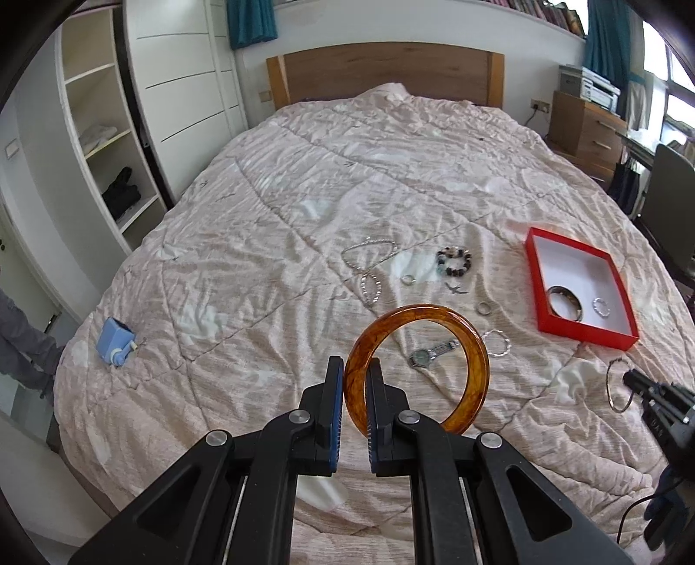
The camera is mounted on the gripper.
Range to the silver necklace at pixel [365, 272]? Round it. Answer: 40 centimetres.
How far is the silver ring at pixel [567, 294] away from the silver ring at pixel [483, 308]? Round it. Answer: 17 centimetres.
